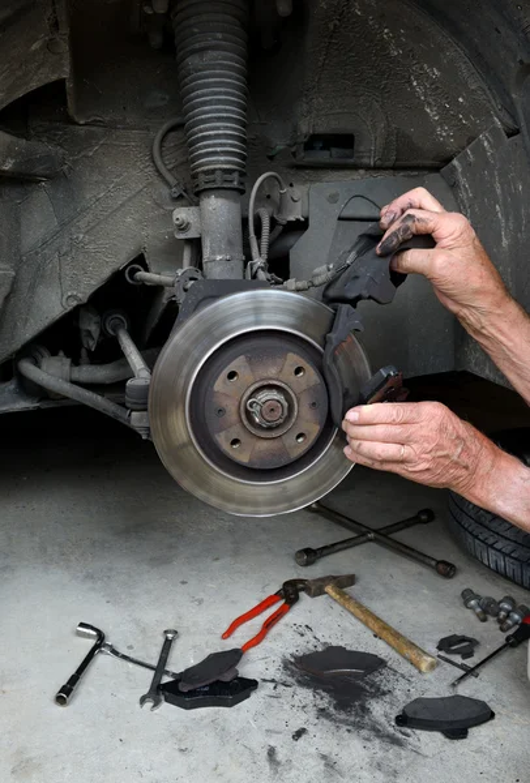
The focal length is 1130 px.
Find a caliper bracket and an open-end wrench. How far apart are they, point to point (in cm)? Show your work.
Caliper bracket: at (346, 320), depth ≈ 123.1 cm
Open-end wrench: at (159, 672), depth ≈ 127.9 cm
Gap across the image ≈ 44.8 cm
Depth gap = 127.9 - 123.1 = 4.8 cm
Total distance = sqrt(gap across the image^2 + depth gap^2) = sqrt(44.8^2 + 4.8^2) = 45.1 cm
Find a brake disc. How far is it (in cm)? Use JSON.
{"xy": [251, 403], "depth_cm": 122.6}
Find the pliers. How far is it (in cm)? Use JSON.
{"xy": [268, 602], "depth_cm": 142.4}
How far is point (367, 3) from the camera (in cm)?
138.4
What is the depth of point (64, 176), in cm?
147.4
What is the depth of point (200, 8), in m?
1.310
